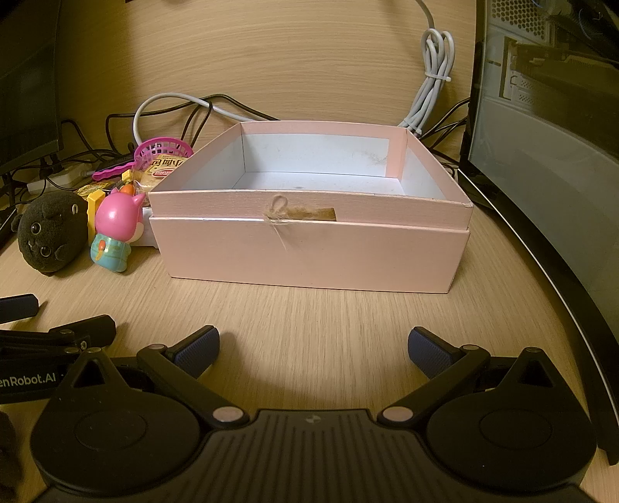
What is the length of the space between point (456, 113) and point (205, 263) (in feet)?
1.201

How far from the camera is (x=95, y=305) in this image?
0.177 meters

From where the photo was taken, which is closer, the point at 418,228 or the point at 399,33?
the point at 418,228

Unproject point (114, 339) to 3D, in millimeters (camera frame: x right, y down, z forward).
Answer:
(-127, 49, 153)

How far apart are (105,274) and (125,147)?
0.334 meters

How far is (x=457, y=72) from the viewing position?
0.961 feet

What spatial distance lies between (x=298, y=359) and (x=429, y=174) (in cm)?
18.2

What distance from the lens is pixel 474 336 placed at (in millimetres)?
159

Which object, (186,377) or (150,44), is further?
(150,44)

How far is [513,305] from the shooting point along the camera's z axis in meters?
0.176

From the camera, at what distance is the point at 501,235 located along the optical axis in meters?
0.246

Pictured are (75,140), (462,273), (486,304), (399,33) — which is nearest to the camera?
(486,304)

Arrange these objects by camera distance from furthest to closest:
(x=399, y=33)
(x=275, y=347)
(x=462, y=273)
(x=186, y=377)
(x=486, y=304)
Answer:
(x=399, y=33) → (x=462, y=273) → (x=486, y=304) → (x=275, y=347) → (x=186, y=377)

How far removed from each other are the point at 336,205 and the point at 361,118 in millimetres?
272

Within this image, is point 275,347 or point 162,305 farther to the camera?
point 162,305

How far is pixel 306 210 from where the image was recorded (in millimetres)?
162

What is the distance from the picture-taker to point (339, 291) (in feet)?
0.626

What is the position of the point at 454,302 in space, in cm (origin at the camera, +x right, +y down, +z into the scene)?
(10.0, 2.6, 18.2)

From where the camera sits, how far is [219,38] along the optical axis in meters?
0.298

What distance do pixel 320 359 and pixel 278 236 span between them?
0.075 meters

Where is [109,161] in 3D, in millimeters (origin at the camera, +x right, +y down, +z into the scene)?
(-318, -163, 357)

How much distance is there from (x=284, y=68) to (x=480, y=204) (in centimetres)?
30.8

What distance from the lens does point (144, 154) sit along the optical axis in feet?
0.964
